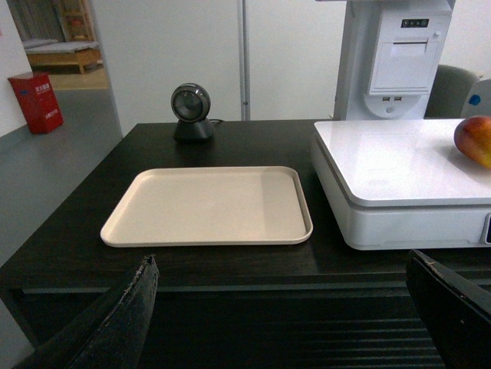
(1) In gripper-forward terms, how far away is the mango at x=476, y=140 from the tips?
Solution: About 30.6 centimeters
(2) If the gripper were to line up with the mango at x=476, y=140, would it shift left or right?
Solution: Right
